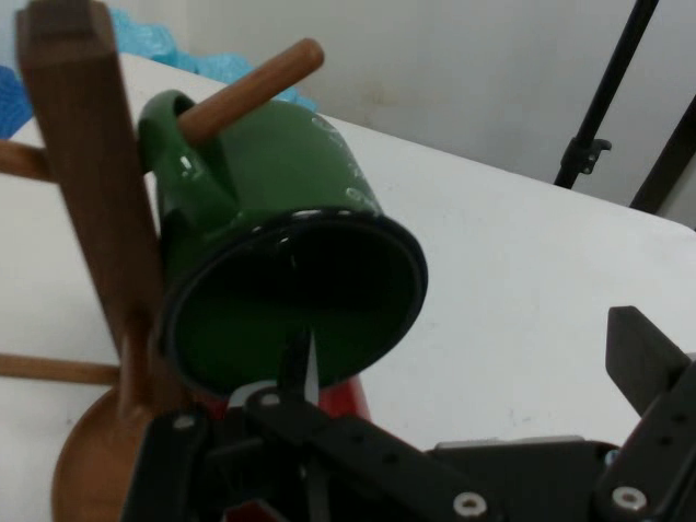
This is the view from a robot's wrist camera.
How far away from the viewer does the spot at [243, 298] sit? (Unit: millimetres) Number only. 263
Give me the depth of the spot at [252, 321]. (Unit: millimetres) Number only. 259
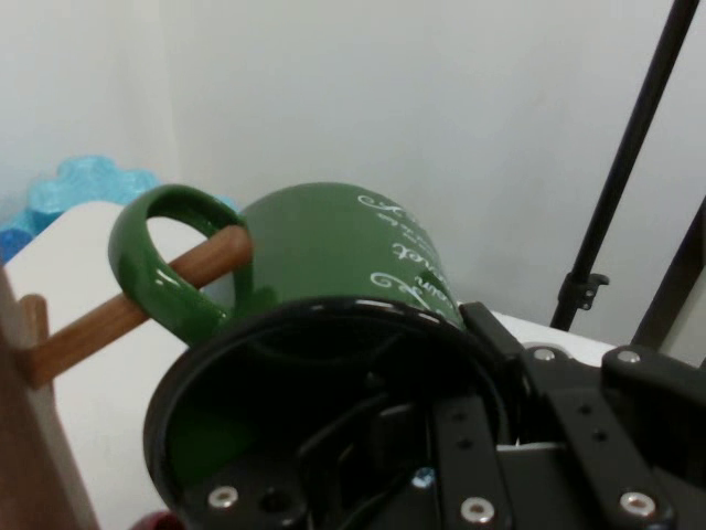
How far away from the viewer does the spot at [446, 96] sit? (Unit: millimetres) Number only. 889
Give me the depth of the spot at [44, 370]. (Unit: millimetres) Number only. 162
